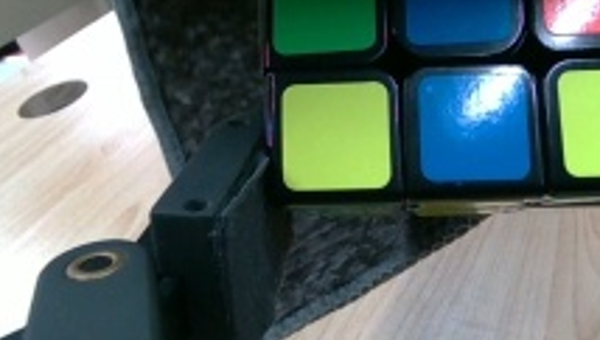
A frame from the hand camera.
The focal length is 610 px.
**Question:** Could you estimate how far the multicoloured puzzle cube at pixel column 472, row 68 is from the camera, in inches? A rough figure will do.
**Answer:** around 3 in

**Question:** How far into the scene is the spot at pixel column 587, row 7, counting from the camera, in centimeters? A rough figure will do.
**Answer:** around 8 cm

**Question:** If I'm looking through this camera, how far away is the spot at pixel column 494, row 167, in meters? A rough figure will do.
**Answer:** around 0.08 m

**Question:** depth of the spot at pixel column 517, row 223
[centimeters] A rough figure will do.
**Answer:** around 24 cm

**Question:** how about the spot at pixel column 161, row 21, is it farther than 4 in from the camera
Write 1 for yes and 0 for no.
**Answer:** 1

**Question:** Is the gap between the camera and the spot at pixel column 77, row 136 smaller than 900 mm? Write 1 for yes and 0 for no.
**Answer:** 1

